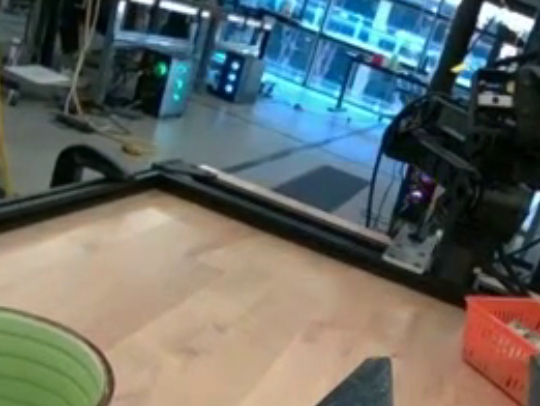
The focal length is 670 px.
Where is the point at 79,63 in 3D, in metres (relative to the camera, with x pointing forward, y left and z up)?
(4.369, 1.106, 0.825)

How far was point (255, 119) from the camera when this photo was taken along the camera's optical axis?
17.079 ft

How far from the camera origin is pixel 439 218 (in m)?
0.767

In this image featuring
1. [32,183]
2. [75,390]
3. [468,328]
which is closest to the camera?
[75,390]

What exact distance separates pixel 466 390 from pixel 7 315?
1.290 feet

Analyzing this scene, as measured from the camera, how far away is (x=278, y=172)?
4.024 metres

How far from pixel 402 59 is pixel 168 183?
4.223 m

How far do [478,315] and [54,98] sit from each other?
434.2 centimetres

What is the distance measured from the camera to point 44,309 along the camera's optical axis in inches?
19.65

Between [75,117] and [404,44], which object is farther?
[404,44]

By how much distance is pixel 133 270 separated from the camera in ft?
1.966

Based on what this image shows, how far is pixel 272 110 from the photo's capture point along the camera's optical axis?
5518mm

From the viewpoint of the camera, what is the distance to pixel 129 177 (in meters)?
0.788

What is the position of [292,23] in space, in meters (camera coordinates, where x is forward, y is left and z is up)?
(5.007, -0.190, 1.285)

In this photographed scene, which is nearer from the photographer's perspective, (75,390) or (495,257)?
(75,390)

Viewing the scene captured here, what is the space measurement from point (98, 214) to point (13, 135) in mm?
3319

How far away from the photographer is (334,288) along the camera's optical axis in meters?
0.683

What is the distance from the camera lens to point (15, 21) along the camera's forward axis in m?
5.150

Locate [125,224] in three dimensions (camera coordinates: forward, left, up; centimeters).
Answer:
(69.4, 13.7, -2.3)

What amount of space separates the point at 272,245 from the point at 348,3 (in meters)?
4.410

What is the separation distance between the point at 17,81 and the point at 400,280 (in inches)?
165.53

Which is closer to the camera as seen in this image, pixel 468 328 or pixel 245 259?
pixel 468 328

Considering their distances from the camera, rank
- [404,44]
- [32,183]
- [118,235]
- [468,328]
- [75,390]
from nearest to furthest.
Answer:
[75,390]
[468,328]
[118,235]
[32,183]
[404,44]
